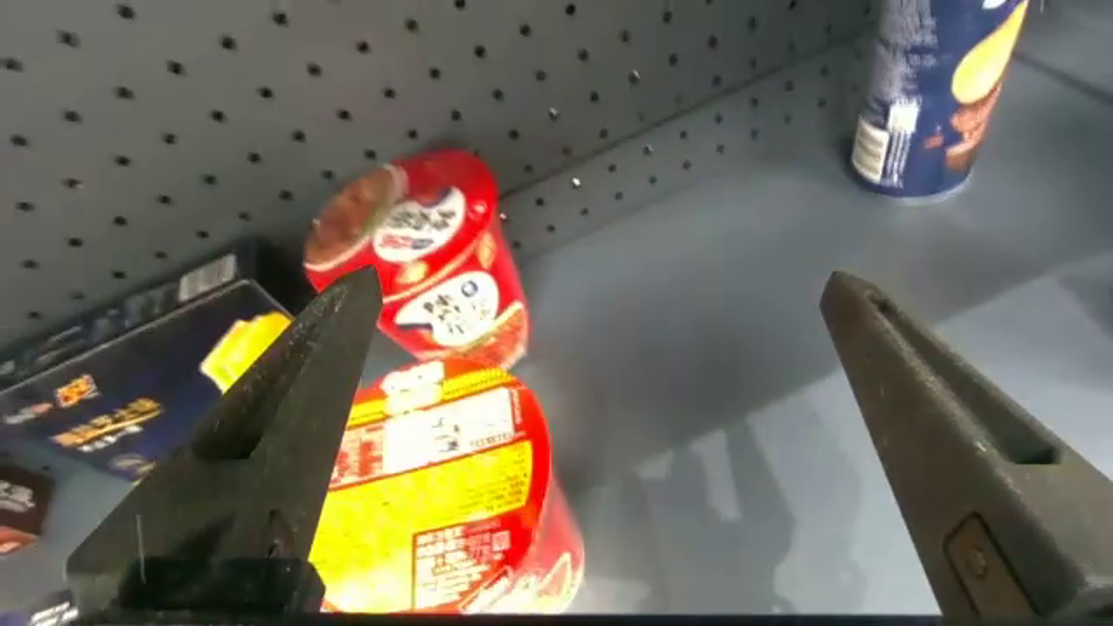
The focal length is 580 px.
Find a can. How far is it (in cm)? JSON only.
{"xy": [945, 37], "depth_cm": 24.9}
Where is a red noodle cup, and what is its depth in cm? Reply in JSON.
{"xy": [407, 223], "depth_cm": 26.8}
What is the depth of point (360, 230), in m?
0.273
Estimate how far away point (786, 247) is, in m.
0.331
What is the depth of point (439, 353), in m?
0.295
